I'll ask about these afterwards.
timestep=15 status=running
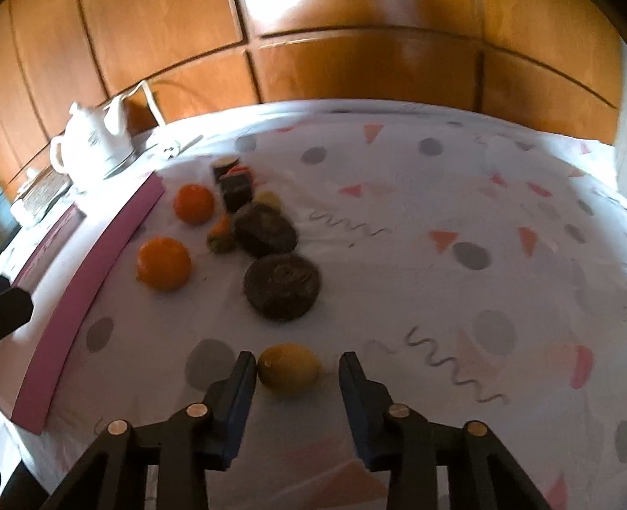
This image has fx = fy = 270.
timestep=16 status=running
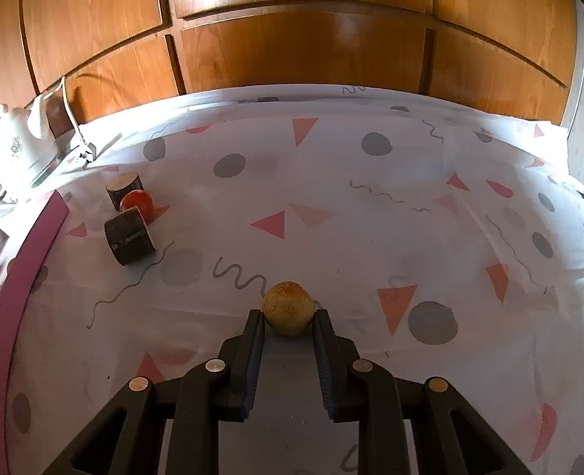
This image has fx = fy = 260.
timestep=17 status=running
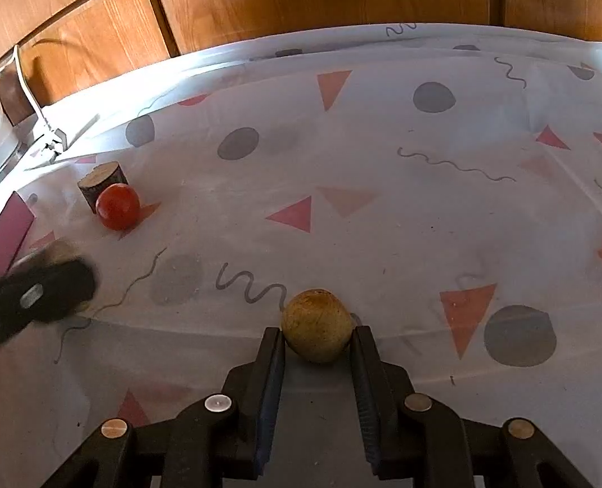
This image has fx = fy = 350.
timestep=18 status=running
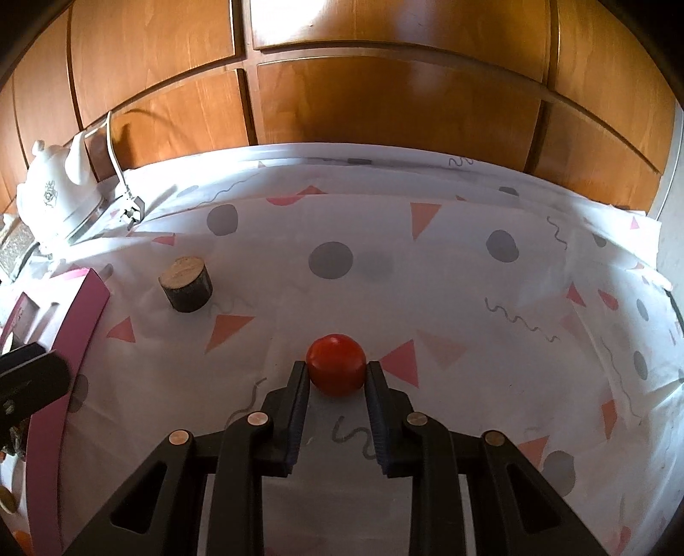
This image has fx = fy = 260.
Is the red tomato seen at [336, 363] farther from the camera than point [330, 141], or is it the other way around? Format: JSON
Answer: {"result": "point [330, 141]"}
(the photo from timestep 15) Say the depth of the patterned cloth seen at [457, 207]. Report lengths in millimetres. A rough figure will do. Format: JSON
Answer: {"result_mm": 219}
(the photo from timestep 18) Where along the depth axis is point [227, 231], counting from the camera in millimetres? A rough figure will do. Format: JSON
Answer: {"result_mm": 200}
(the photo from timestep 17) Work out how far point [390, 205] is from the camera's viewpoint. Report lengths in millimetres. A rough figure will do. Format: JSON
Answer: {"result_mm": 166}
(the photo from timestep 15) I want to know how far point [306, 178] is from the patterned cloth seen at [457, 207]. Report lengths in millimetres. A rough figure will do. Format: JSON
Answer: {"result_mm": 150}
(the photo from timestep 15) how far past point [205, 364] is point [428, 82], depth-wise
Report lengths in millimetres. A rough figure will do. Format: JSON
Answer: {"result_mm": 229}
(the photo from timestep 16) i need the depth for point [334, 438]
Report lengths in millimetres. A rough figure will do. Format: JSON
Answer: {"result_mm": 84}
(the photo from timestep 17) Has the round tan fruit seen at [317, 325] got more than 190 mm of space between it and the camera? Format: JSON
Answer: {"result": false}
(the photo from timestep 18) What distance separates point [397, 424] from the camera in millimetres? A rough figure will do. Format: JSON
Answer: {"result_mm": 76}
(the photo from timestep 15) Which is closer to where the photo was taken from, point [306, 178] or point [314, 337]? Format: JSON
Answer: {"result": "point [314, 337]"}
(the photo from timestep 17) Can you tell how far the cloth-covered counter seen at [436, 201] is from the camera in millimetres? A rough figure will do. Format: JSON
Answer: {"result_mm": 162}
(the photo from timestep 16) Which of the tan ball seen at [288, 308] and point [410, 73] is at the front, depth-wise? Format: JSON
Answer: {"result": "tan ball seen at [288, 308]"}
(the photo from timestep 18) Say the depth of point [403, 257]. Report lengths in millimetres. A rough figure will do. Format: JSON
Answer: {"result_mm": 181}
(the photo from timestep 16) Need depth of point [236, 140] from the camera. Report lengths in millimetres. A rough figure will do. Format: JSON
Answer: {"result_mm": 233}
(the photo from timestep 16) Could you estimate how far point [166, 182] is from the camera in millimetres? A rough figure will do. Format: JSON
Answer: {"result_mm": 217}
